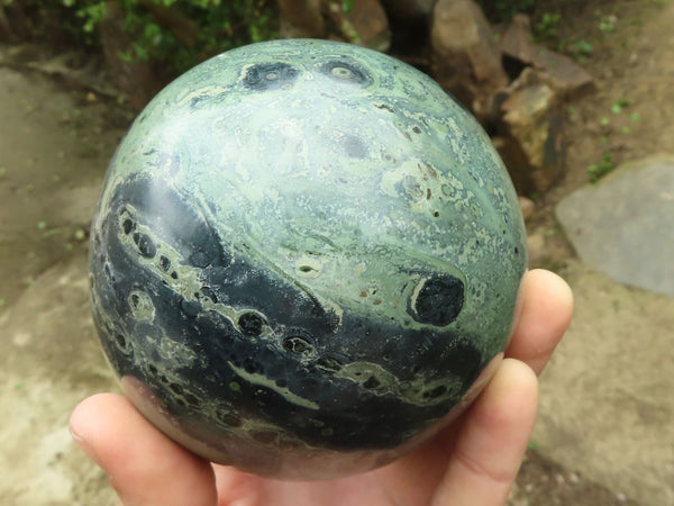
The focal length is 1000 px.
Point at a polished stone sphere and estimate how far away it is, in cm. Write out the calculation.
Pixel: (306, 260)
Endpoints: (215, 459), (390, 57)
Apparent size = sqrt((390 - 215)^2 + (459 - 57)^2) = 438 px
Real size: about 10.4 cm
Depth = focal length * real size / apparent size = 1000 * 10.4 / 438 = 23.7 cm
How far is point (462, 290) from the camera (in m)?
0.241
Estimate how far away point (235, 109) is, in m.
0.242
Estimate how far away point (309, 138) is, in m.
0.235
